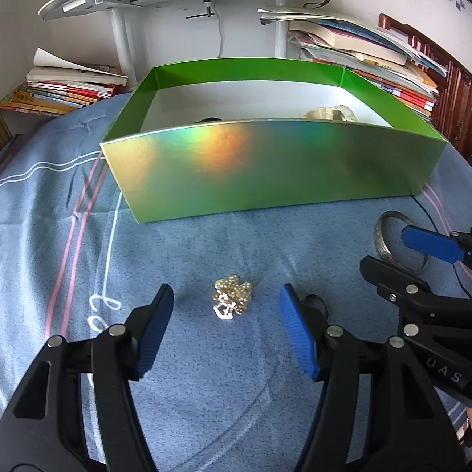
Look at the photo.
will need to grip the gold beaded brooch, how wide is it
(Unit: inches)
0.8 inches
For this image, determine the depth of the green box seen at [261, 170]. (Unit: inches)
5.2 inches
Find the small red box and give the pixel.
I can't spot any small red box.
